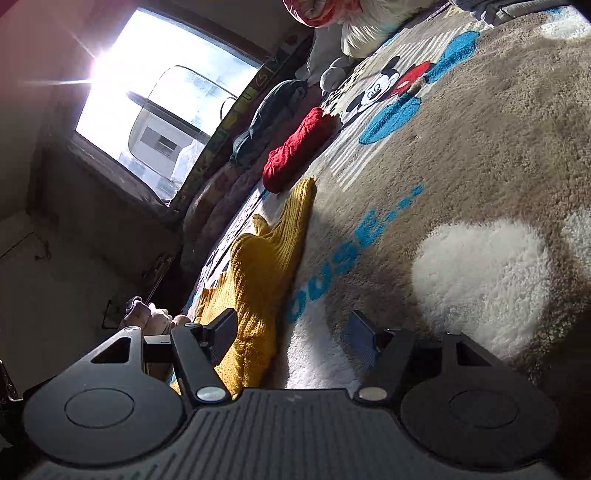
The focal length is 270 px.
How far is point [240, 52] from where the picture was taken, in cm?
Answer: Roughly 150 cm.
how far away is the blanket @ [480, 166] from point [240, 52]
Use cm.
Answer: Roughly 194 cm.
Now find how far point [120, 253] is from point [171, 93]. Use cm.
Answer: Roughly 144 cm.
Given point [111, 314] and the blanket @ [480, 166], return the one closer to the camera.
Answer: The blanket @ [480, 166].
What's the distance from my viewpoint to point [252, 87], in cm?
Answer: Roughly 156 cm.
Looking at this photo, is point [408, 56] or point [171, 93] farther from where the picture was taken?
Answer: Point [171, 93].
